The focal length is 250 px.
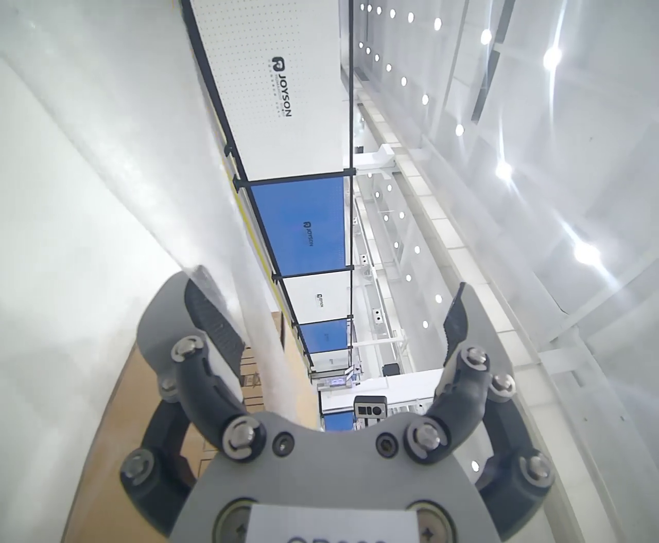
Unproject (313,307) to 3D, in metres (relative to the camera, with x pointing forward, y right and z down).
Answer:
(4.136, -0.378, 0.613)

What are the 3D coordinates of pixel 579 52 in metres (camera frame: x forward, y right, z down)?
(5.533, 6.460, -5.828)

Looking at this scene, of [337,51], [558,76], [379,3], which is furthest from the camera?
[379,3]

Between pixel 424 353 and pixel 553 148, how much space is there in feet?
25.051

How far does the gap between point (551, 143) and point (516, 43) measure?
3.716 m

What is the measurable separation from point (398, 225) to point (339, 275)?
28.877 feet

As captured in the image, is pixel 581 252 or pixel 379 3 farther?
pixel 379 3

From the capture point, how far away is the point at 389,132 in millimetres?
13725

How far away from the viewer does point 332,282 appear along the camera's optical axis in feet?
12.085

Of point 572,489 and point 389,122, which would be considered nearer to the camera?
point 572,489

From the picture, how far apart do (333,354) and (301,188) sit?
4.290 m

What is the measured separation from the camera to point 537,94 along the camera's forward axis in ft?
23.161

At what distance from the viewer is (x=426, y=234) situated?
10782 millimetres

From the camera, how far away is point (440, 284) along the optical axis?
961.7 cm

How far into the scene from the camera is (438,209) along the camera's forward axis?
10787 mm

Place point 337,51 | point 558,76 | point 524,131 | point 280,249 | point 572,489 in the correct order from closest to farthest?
1. point 337,51
2. point 280,249
3. point 572,489
4. point 558,76
5. point 524,131

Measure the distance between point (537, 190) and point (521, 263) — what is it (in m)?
2.401

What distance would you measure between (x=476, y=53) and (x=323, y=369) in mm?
12228

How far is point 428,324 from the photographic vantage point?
932.2cm

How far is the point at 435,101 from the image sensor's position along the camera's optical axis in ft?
36.147

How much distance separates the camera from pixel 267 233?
113.62 inches

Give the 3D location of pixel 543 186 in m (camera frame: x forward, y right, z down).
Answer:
(7.414, 6.512, -2.677)

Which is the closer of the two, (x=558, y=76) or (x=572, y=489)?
(x=572, y=489)
